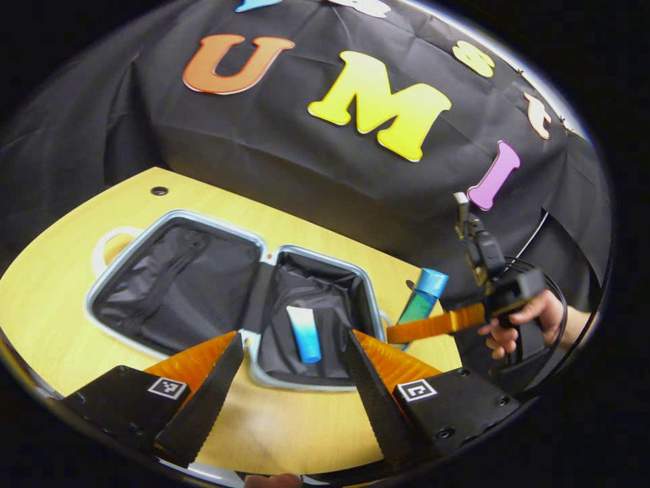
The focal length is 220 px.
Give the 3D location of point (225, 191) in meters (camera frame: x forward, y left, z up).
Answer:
(0.584, 0.298, 0.184)

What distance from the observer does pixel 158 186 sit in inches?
17.38

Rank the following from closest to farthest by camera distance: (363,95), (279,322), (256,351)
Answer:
1. (256,351)
2. (279,322)
3. (363,95)

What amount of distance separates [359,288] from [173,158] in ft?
2.230

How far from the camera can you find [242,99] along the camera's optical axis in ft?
1.364

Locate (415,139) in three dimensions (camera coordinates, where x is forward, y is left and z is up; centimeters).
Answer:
(50.9, -26.7, 33.4)

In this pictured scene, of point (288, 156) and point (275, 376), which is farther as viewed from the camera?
point (288, 156)

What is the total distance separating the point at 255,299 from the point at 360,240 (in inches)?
19.82

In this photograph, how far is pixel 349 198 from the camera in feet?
2.031

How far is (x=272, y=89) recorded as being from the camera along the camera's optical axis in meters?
0.411

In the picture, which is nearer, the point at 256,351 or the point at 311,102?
the point at 256,351

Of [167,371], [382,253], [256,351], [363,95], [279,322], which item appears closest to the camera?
[167,371]

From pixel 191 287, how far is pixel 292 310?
179 mm

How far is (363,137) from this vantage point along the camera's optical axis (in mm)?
509

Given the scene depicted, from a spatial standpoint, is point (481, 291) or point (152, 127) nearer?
point (152, 127)

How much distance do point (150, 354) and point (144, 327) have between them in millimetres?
42

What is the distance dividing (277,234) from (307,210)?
5.77 inches

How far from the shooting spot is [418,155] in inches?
21.16

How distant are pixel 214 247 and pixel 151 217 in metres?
0.196

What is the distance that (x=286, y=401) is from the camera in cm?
22.5

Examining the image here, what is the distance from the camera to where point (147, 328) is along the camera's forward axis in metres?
0.173

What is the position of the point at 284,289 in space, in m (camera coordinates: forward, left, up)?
(0.393, 0.077, -0.097)

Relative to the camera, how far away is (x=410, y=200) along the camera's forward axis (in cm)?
62.4
